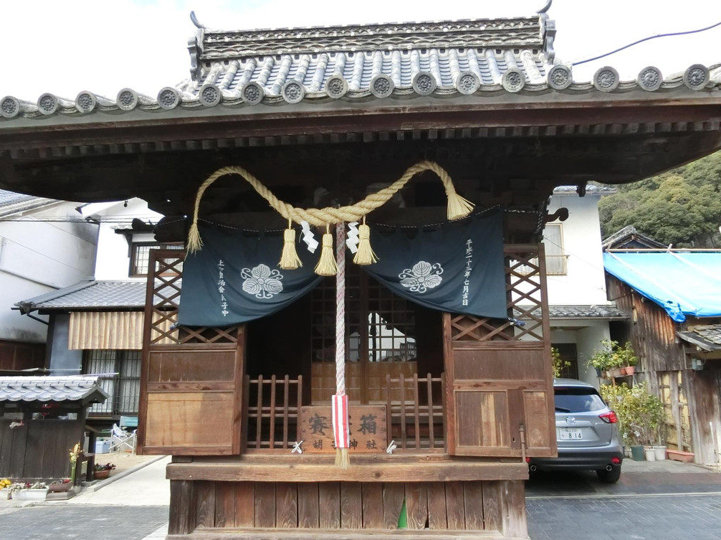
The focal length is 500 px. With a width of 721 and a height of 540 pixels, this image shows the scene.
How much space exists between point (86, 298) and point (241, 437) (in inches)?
561

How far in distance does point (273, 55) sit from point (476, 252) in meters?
5.09

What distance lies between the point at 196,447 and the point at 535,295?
1469 centimetres

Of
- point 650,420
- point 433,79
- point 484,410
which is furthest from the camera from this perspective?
point 650,420

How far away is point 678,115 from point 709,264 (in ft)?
48.4

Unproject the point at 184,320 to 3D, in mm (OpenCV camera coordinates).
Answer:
(-1967, 561, 5628)

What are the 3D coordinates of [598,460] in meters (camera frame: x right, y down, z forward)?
(4.53, 3.62, 9.43)

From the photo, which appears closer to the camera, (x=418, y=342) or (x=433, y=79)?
(x=433, y=79)

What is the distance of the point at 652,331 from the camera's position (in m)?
13.7

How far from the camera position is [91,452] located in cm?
1167

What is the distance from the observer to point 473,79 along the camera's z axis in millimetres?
4122

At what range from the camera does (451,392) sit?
514cm

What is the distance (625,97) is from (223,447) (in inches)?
198

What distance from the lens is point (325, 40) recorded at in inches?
324

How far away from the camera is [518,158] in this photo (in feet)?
17.7

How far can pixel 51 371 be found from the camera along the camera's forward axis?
1693cm

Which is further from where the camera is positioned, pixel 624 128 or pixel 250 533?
pixel 250 533

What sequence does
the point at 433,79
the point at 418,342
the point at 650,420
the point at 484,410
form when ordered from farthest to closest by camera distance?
the point at 650,420
the point at 418,342
the point at 484,410
the point at 433,79

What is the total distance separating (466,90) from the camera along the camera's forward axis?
4123 mm

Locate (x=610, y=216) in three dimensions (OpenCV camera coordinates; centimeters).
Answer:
(1849, -397, 3666)

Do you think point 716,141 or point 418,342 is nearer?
point 716,141

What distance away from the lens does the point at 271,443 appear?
5446 mm

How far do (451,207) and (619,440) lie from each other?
7.43 meters
